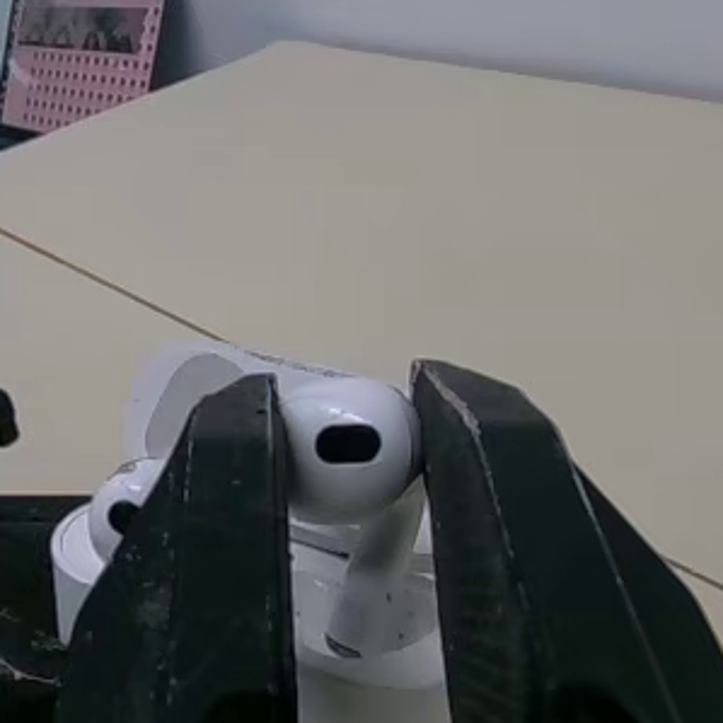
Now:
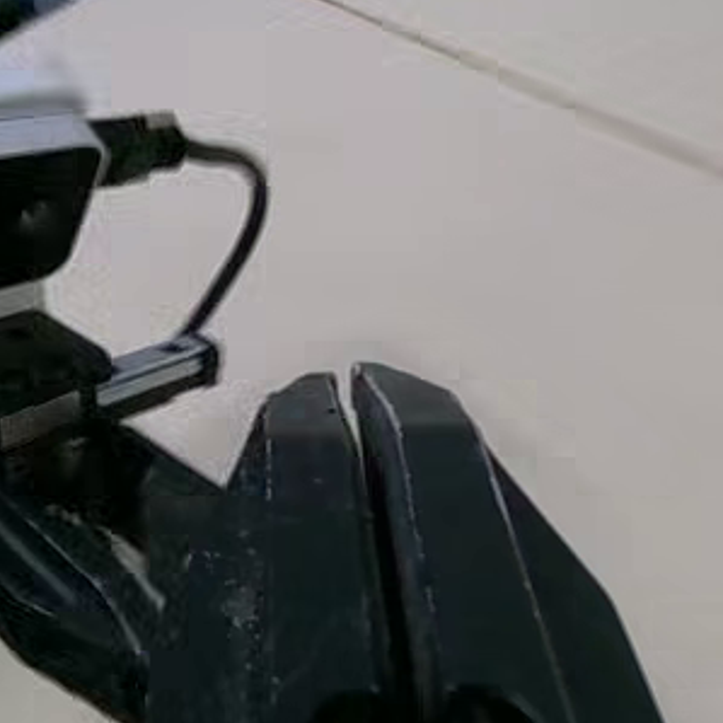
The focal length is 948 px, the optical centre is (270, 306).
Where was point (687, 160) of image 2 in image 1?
hidden
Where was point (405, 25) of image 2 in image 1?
[160, 288]
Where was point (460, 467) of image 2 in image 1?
on the gripper
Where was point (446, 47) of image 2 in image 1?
[201, 311]
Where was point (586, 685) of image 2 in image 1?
on the gripper
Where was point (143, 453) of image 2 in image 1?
moved
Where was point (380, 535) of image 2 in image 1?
on the gripper
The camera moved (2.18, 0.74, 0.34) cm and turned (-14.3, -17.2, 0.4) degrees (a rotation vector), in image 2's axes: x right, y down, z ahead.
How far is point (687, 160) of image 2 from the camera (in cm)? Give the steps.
Same point in image 1: hidden, so can't triangulate
Depth by eye ~ 32.5 cm
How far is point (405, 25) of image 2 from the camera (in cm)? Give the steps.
Same point in image 1: (160, 288)
Lens distortion: small
With the camera's turn undone = (160, 288) rotated by (14.3, 17.2, -0.4) degrees = (449, 42)
Disparity in x = 449 - 405 = 44 px
Pixels from centre = 449 - 270 = 179 px
Depth = (focal length * move right - pixels from centre * move ahead) / disparity = (948 * 2.18 - 179 * 0.34) / 44 = (2066.64 - 60.86) / 44 = 2005.78 / 44 = 45.6 cm
